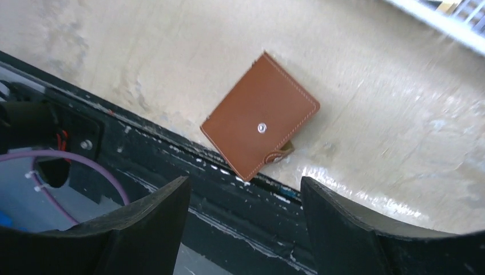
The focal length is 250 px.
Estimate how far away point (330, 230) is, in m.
0.09
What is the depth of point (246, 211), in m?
0.27
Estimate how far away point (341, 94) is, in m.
0.23
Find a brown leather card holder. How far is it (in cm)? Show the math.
Location: (268, 106)
Endpoints: (224, 157), (296, 82)
Apparent span = √((296 − 224)² + (157 − 82)²) = 104 px
True span ≈ 10.1 cm
Distance from the camera = focal length × true span ÷ apparent span = 250 × 10.1 ÷ 104 = 24.3 cm
